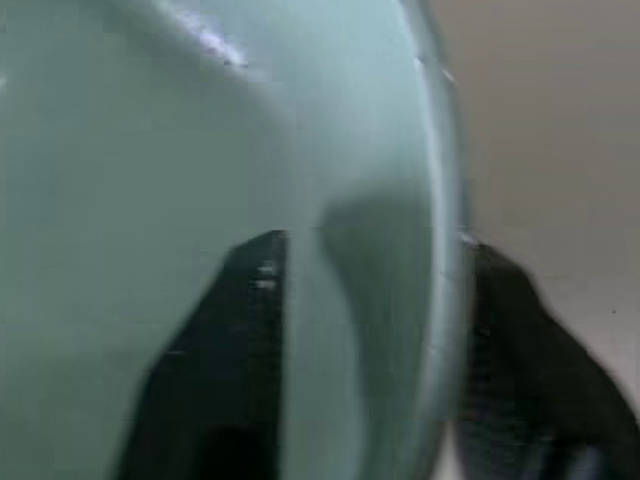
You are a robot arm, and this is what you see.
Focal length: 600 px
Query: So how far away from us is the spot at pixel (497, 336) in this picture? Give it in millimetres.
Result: About 71 mm from the camera.
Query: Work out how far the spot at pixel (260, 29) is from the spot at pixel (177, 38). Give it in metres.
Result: The distance is about 0.019 m.
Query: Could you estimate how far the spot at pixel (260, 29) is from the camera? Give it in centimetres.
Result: Around 10.3 cm.
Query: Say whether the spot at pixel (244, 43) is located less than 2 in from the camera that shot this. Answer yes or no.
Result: no
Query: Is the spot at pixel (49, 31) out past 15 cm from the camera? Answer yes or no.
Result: no
